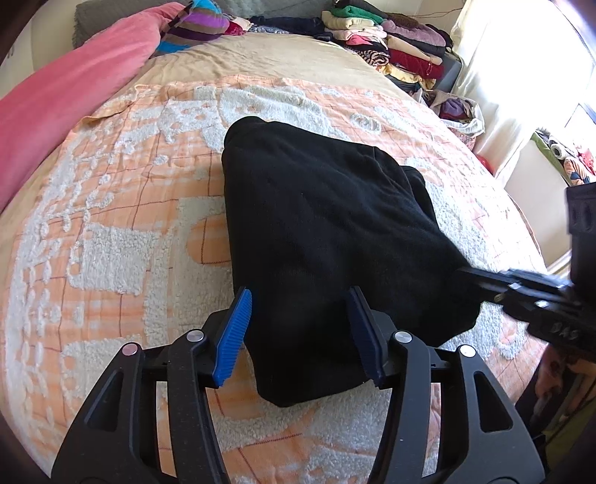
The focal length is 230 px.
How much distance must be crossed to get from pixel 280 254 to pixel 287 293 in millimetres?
24

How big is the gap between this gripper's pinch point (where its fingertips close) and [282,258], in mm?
24

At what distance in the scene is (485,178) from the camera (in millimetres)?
406

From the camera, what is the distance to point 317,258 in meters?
0.135

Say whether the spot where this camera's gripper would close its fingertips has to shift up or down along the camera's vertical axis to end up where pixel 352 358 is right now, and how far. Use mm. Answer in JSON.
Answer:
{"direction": "down", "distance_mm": 32}

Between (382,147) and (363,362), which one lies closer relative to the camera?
(363,362)

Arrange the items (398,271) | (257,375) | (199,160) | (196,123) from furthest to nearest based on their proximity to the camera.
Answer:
(196,123)
(199,160)
(398,271)
(257,375)

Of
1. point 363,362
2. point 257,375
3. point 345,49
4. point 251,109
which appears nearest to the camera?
point 363,362

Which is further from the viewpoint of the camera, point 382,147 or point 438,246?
point 382,147

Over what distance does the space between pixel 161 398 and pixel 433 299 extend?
20.4 centimetres

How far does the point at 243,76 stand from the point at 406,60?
1439 millimetres

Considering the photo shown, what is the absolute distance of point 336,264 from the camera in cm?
13.5

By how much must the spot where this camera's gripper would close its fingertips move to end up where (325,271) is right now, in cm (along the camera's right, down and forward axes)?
(1.6, -1.5, 0.1)

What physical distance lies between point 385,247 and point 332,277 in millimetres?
43

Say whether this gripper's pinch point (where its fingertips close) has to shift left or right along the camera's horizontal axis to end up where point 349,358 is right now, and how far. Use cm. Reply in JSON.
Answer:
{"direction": "right", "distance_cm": 2.9}

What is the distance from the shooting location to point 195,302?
0.538ft

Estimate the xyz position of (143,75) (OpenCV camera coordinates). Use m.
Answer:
(-0.454, -0.481, 0.433)

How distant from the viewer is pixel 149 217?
0.641 ft

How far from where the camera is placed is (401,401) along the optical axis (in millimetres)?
45

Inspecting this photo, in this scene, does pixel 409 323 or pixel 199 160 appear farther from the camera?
pixel 199 160

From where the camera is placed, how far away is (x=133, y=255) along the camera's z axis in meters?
0.172

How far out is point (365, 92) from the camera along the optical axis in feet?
1.689

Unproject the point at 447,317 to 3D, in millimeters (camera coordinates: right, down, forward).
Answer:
(103, 55, 125)

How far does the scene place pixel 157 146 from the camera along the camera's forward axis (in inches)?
10.12

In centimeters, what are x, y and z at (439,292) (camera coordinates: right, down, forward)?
(9.7, 3.7, 13.2)

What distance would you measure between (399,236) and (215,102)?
14.75 inches

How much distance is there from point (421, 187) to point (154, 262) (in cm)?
27.0
